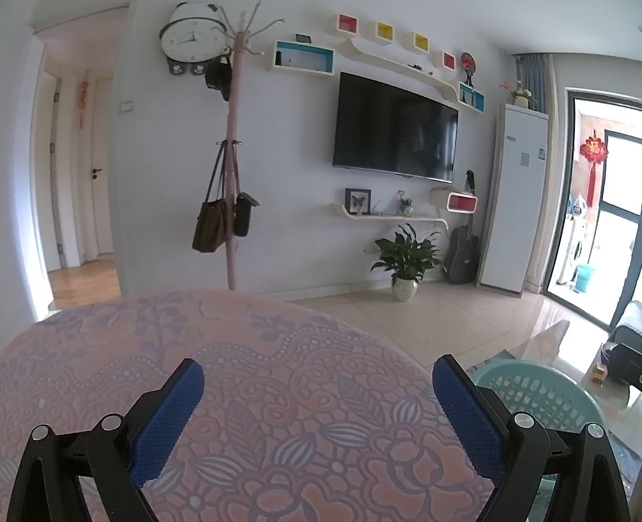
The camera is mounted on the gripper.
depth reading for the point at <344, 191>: 185 cm
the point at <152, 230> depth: 146 cm
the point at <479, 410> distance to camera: 7 cm
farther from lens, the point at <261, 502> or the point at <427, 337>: the point at <427, 337>
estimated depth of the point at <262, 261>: 178 cm
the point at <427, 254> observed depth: 190 cm
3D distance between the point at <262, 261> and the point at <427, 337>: 111 cm
